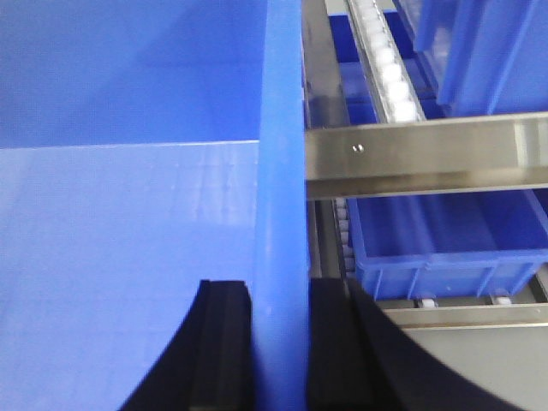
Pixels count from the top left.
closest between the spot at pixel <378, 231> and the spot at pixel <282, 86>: the spot at pixel <282, 86>
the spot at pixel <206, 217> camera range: 31 cm
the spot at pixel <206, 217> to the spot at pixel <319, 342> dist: 23 cm
